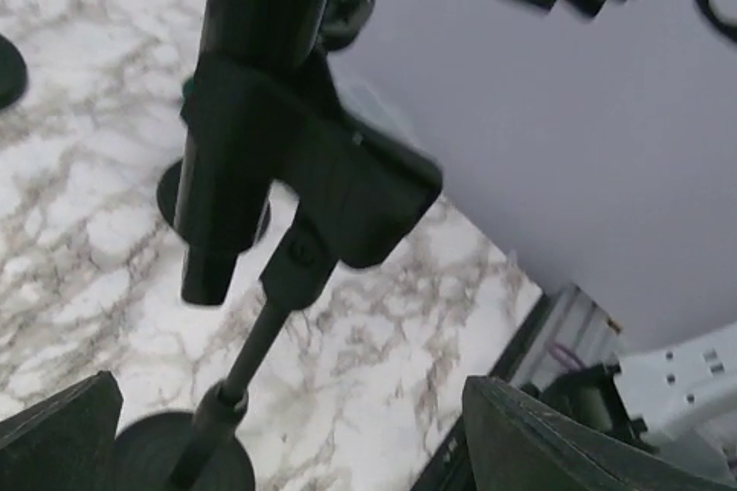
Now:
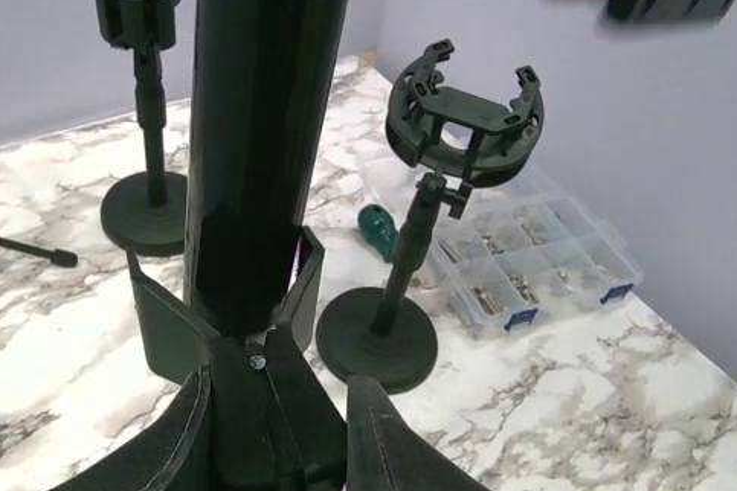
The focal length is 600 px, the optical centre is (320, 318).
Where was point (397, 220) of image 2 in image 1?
hidden
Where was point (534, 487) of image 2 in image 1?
[359, 323]
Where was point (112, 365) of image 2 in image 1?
out of view
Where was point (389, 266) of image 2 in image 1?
hidden
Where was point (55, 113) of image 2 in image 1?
out of view
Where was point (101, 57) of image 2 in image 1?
out of view
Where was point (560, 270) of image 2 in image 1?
hidden
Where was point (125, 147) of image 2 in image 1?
out of view
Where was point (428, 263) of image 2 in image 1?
hidden
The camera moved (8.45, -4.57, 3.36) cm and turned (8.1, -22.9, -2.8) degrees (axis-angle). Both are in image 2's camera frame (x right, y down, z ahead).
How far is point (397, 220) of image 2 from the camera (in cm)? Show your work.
Same point in image 1: hidden, so can't triangulate
Depth by eye ≈ 64.6 cm
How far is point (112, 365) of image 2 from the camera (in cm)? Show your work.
Same point in image 1: out of view, so can't triangulate
Depth by eye ≈ 48.8 cm
